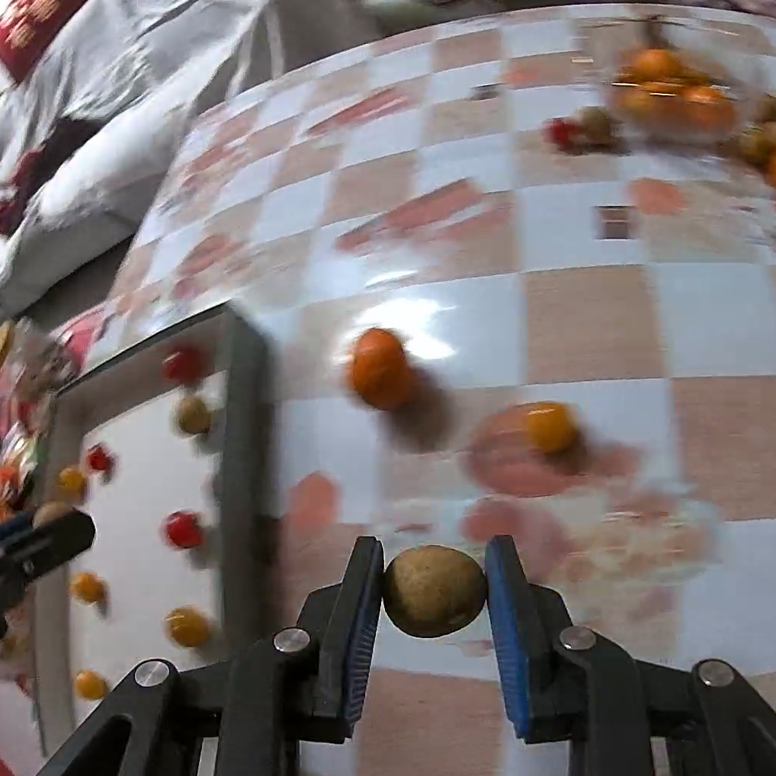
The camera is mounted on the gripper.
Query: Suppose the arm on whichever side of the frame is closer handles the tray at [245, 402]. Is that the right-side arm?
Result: no
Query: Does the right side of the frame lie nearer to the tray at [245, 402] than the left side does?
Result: no
